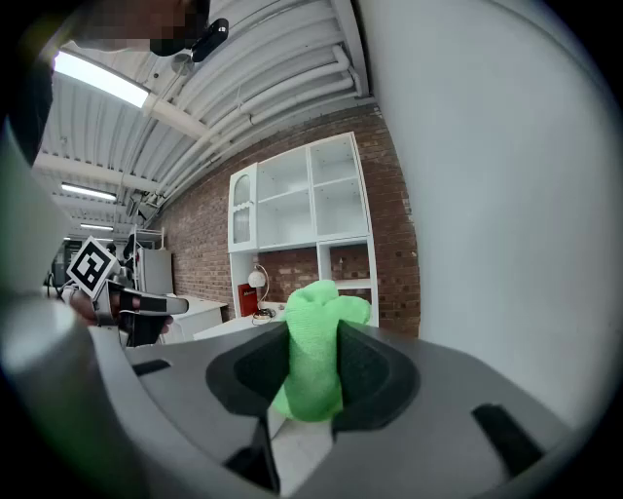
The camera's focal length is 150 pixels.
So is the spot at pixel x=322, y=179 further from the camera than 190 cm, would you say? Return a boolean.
False
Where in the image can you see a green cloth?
x=316, y=346
